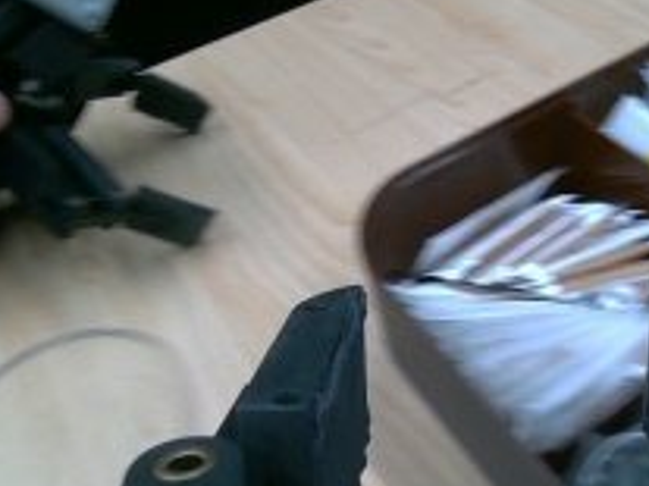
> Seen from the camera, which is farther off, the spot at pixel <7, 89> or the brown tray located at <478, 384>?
The spot at pixel <7, 89> sits farther back.
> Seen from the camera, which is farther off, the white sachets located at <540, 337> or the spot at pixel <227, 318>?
The spot at pixel <227, 318> sits farther back.
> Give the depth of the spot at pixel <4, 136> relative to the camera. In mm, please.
It's roughly 331 millimetres from the lens.
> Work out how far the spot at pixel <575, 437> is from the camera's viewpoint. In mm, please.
That's 195 millimetres.
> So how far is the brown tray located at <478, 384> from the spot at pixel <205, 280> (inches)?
My estimate is 6.9 inches.
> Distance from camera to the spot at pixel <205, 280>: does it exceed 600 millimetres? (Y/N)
N
